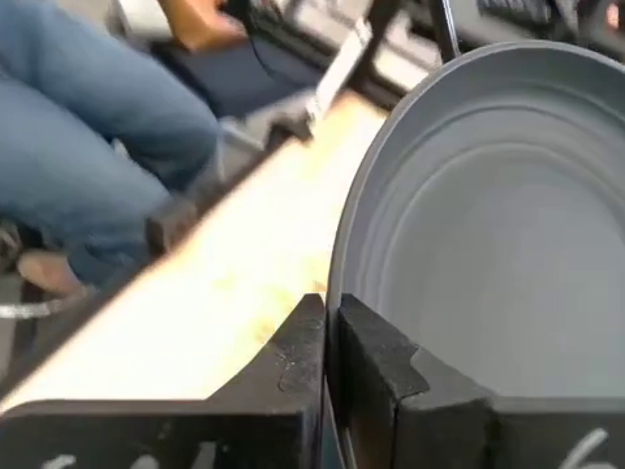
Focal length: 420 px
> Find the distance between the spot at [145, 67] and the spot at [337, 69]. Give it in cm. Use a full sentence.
A straight line from the spot at [145, 67] to the spot at [337, 69] would be 34.8 cm long.
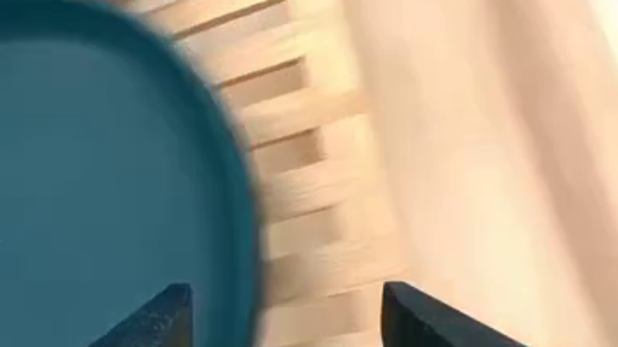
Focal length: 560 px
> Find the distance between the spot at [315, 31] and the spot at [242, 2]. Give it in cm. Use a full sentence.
A straight line from the spot at [315, 31] to the spot at [242, 2] would be 3.1 cm long.
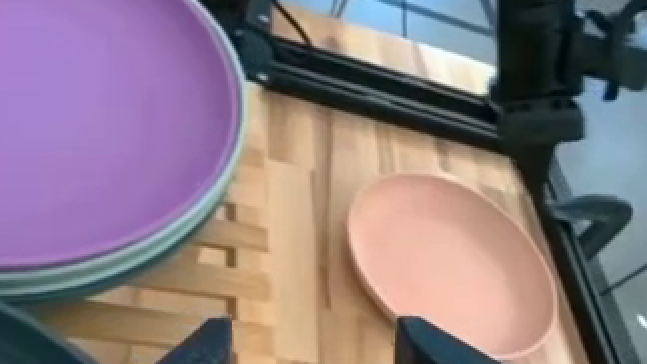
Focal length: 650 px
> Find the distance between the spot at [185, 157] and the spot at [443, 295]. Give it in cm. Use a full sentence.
A straight line from the spot at [185, 157] to the spot at [443, 295] would be 36.5 cm long.
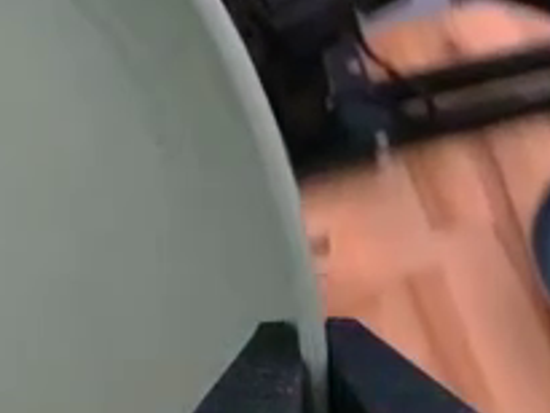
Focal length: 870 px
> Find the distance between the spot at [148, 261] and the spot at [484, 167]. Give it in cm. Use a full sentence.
A straight line from the spot at [148, 261] to the spot at [484, 167] would be 56.7 cm long.
